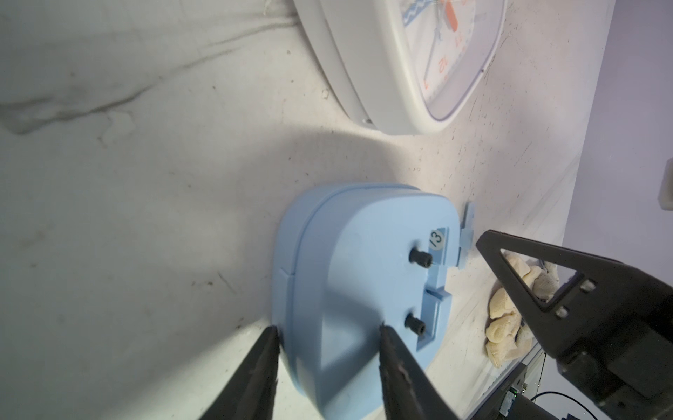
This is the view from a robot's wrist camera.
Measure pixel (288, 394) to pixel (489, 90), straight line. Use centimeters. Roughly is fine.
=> Close to 26 cm.
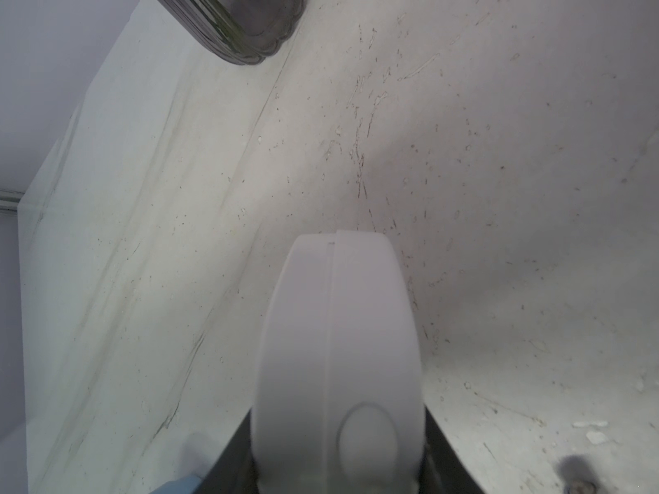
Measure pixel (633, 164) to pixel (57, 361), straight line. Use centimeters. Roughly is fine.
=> Close to 60 cm.
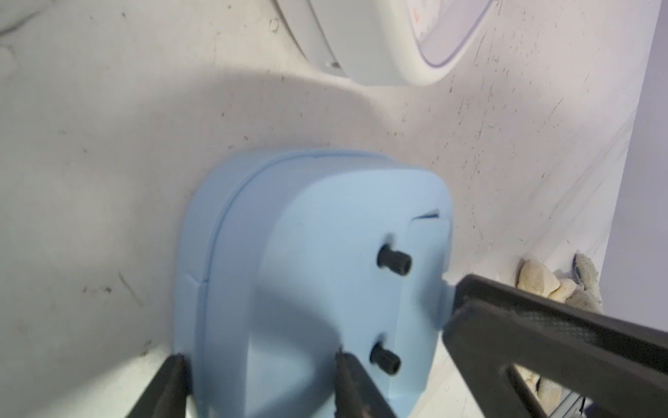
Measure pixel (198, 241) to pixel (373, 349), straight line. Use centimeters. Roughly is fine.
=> Close to 6 cm.
